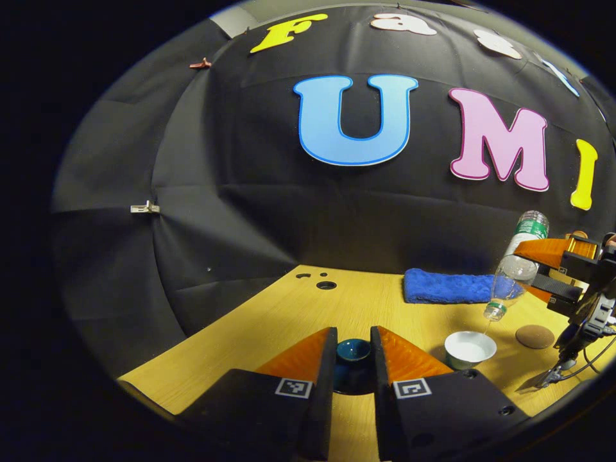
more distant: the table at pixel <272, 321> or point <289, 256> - Point <289, 256>.
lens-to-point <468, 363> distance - 5 in.
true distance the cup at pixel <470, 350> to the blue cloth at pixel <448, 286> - 11 in.
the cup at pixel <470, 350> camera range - 6 in.
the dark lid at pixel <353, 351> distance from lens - 4 in.
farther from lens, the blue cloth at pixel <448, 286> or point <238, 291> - Point <238, 291>.
